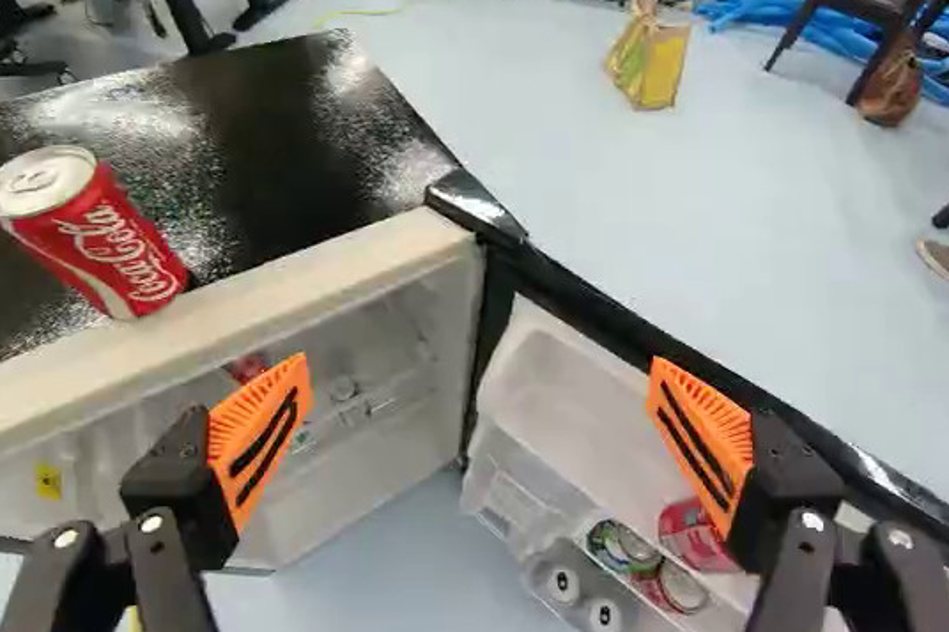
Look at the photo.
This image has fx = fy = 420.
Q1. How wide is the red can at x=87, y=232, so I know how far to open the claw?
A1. 0.064 m

